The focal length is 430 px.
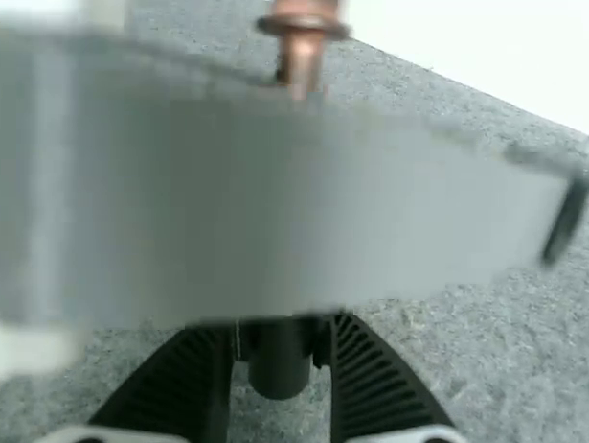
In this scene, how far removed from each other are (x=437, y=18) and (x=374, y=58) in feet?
0.215

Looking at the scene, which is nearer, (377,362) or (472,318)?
(377,362)

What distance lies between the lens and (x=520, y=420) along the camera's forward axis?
0.187 m

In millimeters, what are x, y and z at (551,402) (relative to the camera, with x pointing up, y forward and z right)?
(-82, 195, 117)

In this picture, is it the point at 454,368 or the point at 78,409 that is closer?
the point at 78,409

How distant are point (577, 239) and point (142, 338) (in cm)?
26.9

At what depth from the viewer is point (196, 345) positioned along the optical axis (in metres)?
0.100

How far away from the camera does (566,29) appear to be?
0.345 m

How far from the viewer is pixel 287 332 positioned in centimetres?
11.2

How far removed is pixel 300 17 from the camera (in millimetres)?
84

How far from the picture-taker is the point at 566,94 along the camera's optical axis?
36.9 cm

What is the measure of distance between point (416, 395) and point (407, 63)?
40.4 centimetres

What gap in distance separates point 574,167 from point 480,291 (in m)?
0.172

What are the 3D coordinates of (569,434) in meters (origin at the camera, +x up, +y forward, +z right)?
(-0.093, 0.185, 0.120)

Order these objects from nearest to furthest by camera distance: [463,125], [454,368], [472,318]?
[454,368], [472,318], [463,125]

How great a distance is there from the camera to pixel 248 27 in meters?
0.450

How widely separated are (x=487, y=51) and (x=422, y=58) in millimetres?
62

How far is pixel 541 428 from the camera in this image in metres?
0.186

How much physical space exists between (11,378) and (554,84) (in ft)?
1.414

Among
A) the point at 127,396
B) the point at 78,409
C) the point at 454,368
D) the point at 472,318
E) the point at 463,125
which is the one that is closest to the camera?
the point at 127,396

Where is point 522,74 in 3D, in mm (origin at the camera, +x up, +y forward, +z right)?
(131, 382, 203)

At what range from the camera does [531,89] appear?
384 millimetres
